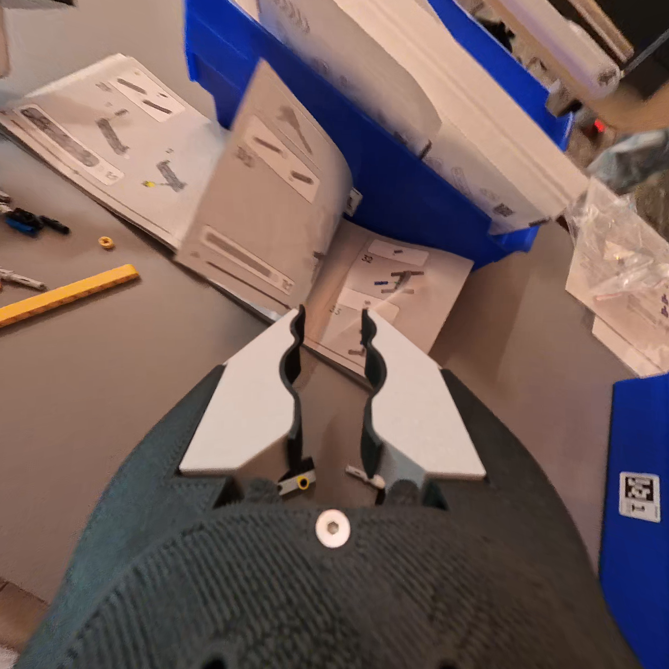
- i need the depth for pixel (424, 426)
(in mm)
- Around 73 millimeters.
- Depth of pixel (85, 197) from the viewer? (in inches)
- 8.3 inches or so.
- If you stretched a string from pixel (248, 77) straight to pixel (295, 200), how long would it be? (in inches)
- It comes to 4.2 inches.
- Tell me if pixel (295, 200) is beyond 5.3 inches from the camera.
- Yes.
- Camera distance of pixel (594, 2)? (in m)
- Pixel (594, 2) sits about 0.219 meters away.
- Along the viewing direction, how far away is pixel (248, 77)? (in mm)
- Approximately 205 millimeters.
